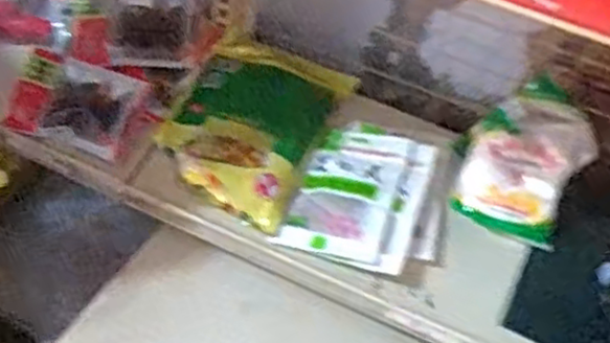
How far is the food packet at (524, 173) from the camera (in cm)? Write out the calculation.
Endpoints: (561, 87), (488, 229)
Real size ≈ 20.3 cm
Apparent size = √((561 − 488)² + (229 − 87)²) = 160 px
Focal length ≈ 730 px
Distance from the camera = focal length × real size ÷ apparent size = 730 × 20.3 ÷ 160 = 92.6 cm
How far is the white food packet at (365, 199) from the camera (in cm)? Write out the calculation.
Endpoints: (380, 127), (335, 262)
Real size ≈ 18.0 cm
Apparent size = √((380 − 335)² + (262 − 127)²) = 142 px
Distance from the camera = focal length × real size ÷ apparent size = 730 × 18.0 ÷ 142 = 92.5 cm
